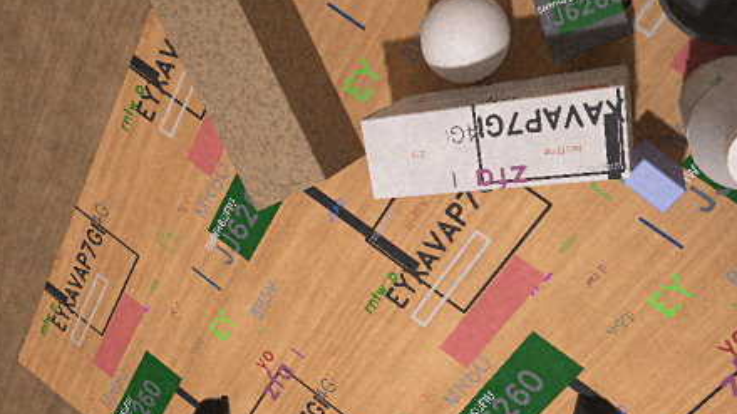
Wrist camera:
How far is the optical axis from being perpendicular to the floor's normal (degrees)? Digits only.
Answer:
64
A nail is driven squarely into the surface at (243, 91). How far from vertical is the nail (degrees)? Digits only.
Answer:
0
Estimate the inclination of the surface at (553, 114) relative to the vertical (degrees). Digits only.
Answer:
90
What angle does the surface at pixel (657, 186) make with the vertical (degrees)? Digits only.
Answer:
90
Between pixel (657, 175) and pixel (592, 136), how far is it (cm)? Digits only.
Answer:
6
